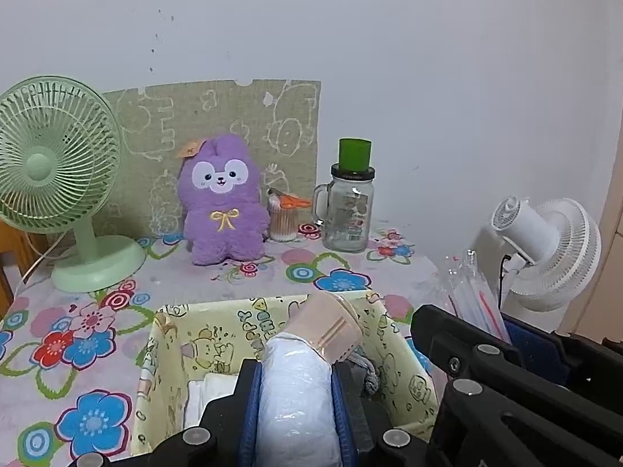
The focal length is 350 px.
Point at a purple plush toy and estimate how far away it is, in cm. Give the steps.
Pixel: (226, 221)
Endpoints: (183, 205), (258, 194)
Apparent span = sqrt((258 - 183)**2 + (205 - 194)**2) = 76 px
Actual span ~ 12.3 cm
Depth = focal length * actual span / apparent span = 350 * 12.3 / 76 = 56.6 cm
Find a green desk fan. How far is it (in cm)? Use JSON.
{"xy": [48, 141], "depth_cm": 32.2}
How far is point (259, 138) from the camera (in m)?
0.600
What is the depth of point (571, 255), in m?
0.577
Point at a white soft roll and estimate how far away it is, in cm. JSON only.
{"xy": [299, 461], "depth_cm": 8.3}
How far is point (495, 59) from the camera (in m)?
0.585
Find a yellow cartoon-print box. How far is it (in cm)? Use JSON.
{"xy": [195, 339], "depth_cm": 29.9}
